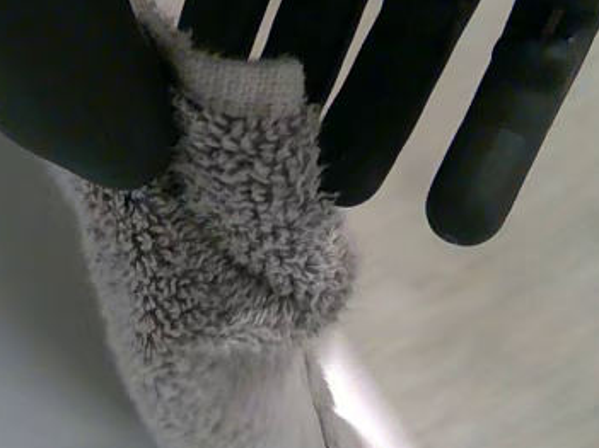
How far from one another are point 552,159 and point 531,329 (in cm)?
14.8

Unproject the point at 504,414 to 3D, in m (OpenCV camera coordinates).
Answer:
(0.182, 0.170, 0.609)

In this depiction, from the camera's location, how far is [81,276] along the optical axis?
0.352m

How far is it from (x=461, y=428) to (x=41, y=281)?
43.1 centimetres

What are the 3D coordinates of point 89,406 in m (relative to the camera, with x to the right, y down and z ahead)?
(-0.100, 0.087, 0.315)

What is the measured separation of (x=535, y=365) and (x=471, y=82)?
0.825 feet

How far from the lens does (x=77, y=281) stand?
34.9cm

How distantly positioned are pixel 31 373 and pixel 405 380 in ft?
1.335

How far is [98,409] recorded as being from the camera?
0.319 metres

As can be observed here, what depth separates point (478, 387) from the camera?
612 millimetres

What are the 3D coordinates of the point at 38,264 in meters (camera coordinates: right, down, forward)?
(-0.132, 0.021, 0.332)

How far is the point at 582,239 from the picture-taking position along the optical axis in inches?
22.61

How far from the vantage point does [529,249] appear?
0.586 meters

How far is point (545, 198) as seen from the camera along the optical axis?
578mm

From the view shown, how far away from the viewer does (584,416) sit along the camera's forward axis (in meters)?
0.591

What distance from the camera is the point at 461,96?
58.6 centimetres
